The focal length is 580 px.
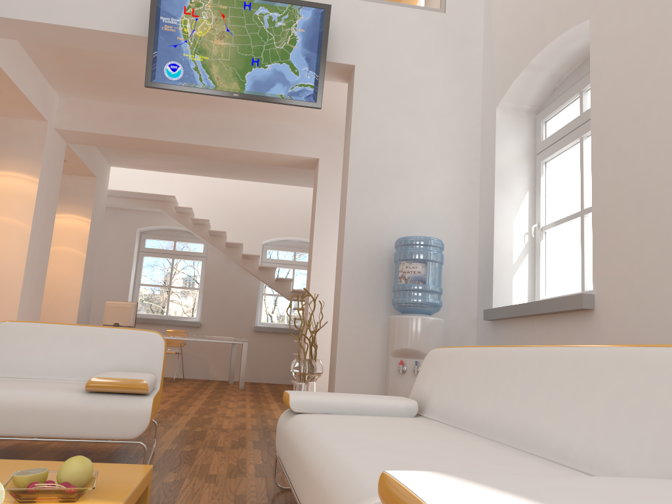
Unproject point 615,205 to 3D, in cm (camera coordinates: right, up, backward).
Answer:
(144, 24, -300)

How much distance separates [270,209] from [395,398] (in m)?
8.93

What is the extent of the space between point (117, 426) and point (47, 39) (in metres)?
3.67

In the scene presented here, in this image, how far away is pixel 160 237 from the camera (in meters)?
11.0

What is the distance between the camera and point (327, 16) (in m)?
4.64

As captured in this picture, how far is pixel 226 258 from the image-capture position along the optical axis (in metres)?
10.8

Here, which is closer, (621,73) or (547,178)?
(621,73)

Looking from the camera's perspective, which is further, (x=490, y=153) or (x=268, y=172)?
(x=268, y=172)

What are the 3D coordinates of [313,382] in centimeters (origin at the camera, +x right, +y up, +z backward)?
(-18, -105, -467)

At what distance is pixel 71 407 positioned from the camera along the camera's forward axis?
2501 millimetres

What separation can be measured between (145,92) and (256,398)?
12.7 ft

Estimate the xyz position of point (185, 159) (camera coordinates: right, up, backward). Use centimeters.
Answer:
(-231, 143, -893)

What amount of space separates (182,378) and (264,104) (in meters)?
5.53

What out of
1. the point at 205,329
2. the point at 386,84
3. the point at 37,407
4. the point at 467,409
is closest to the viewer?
the point at 467,409

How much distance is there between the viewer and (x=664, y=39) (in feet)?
8.98

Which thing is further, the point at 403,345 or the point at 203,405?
the point at 203,405

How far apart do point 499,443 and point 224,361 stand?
930 cm

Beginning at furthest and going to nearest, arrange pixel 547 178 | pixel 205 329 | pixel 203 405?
pixel 205 329
pixel 203 405
pixel 547 178

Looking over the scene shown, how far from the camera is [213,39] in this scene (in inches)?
179

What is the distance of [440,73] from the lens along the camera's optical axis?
4994 mm

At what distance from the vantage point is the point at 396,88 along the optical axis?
4907mm

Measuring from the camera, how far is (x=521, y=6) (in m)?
4.37

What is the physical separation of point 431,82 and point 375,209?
1236mm
